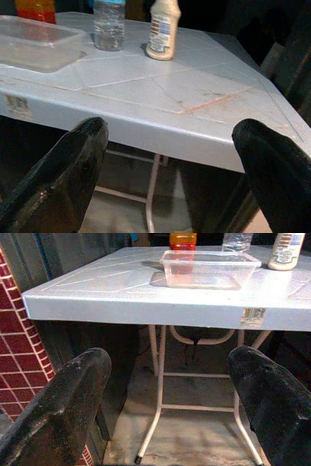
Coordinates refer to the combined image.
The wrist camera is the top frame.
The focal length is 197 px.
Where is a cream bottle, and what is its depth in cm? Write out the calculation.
Pixel: (163, 29)
Edge pixels: (150, 27), (176, 31)
Size in pixels = √((176 - 150)² + (31 - 27)²) = 26 px
Real size ≈ 5.2 cm
Depth = focal length × real size / size in pixels = 197 × 5.2 / 26 = 39.4 cm
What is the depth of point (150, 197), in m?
0.761
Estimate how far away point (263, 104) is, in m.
0.287
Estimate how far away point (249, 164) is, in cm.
8.7
